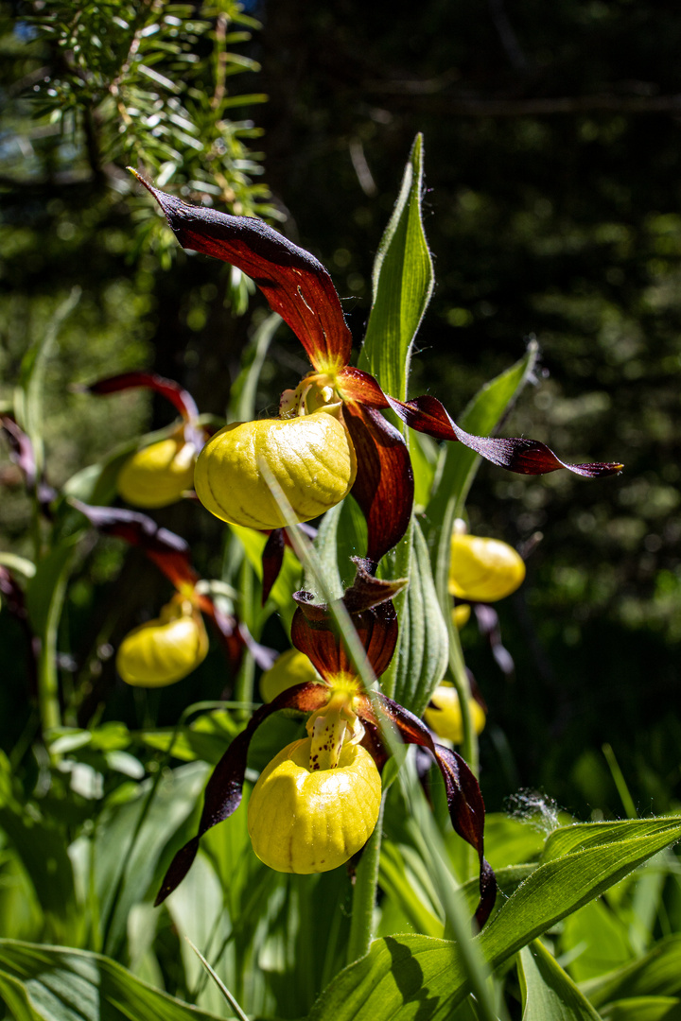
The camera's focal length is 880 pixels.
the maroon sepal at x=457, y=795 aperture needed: 0.007 metres
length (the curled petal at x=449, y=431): 0.055 metres
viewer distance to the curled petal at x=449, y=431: 0.165 metres
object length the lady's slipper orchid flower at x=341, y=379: 0.098 metres
